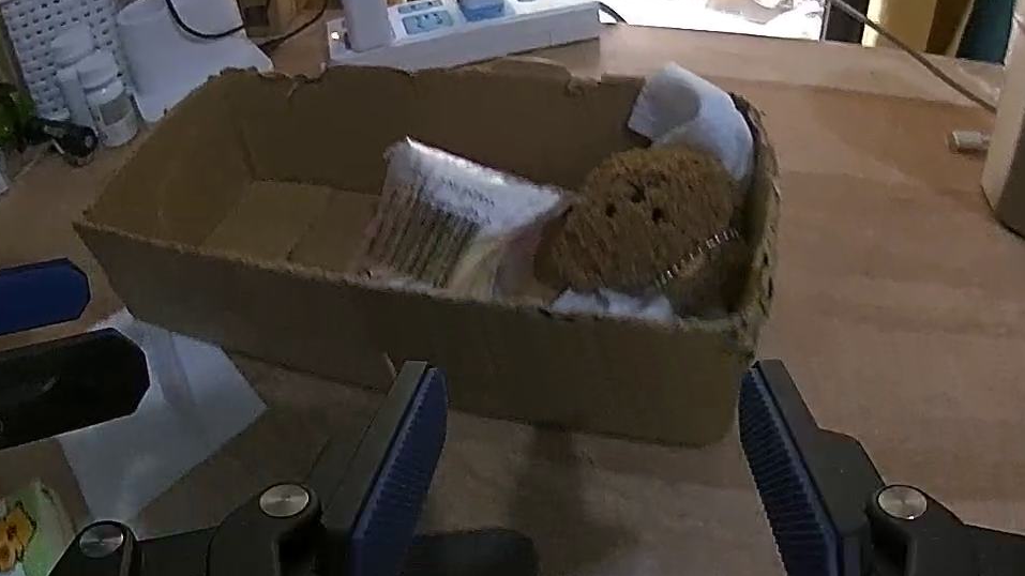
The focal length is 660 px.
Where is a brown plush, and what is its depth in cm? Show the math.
Pixel: (639, 227)
Edge pixels: (631, 292), (655, 148)
Span in pixels = √((655 − 631)² + (292 − 148)²) = 146 px
Real span ≈ 5.3 cm
Depth = focal length × real span / span in pixels = 660 × 5.3 / 146 = 24.0 cm
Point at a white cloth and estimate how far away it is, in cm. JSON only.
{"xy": [681, 106], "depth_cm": 24.7}
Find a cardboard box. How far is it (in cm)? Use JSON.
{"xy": [228, 231], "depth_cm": 29.4}
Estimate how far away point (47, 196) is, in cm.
32.5
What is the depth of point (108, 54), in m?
0.345
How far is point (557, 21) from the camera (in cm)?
44.1
